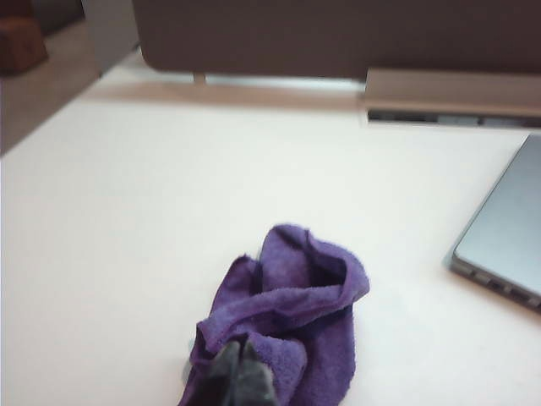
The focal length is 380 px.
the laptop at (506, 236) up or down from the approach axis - Down.
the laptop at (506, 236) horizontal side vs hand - Right.
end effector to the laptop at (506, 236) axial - 26 centimetres.
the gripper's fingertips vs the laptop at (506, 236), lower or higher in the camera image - Lower.
